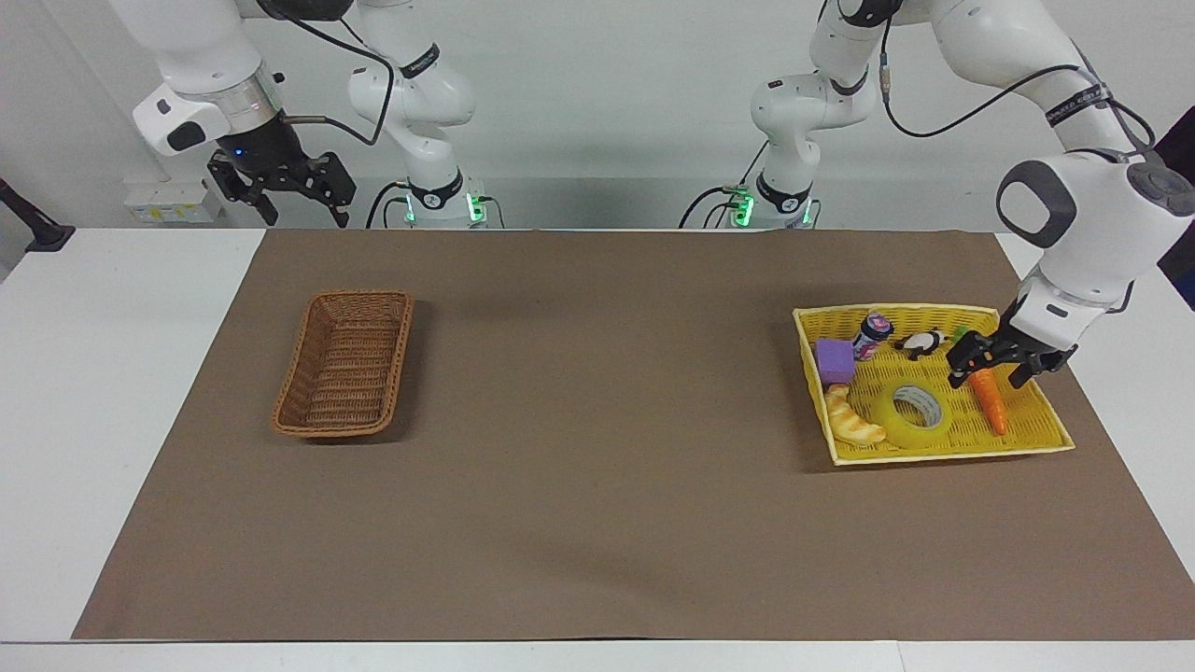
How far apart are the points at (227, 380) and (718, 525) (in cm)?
87.6
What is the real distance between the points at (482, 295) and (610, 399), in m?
0.345
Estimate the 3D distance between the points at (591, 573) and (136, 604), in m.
0.628
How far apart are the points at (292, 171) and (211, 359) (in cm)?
58.2
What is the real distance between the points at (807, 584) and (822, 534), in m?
0.082
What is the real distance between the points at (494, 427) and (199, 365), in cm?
55.4
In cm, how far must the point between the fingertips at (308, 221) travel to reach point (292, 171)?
9.9
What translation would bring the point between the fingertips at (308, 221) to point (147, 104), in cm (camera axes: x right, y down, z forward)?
-6.0, -7.5, -18.4
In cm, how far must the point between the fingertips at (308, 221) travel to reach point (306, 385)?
36.4
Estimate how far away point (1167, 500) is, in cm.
91.4
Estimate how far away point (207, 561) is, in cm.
83.2
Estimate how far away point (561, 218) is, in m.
2.054
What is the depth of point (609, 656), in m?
0.770
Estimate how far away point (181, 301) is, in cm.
111.4
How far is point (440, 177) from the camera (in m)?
1.256
